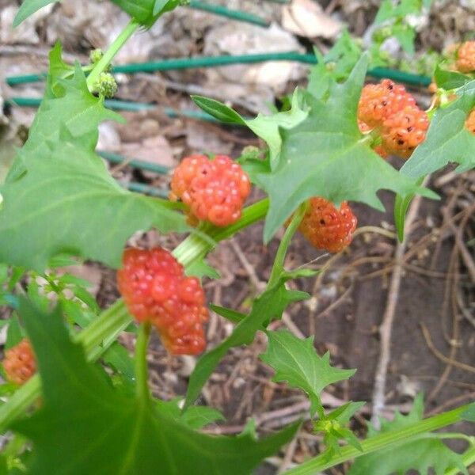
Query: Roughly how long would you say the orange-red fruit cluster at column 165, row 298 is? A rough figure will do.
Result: approx. 17 mm
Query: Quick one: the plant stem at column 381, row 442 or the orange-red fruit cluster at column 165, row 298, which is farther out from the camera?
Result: the plant stem
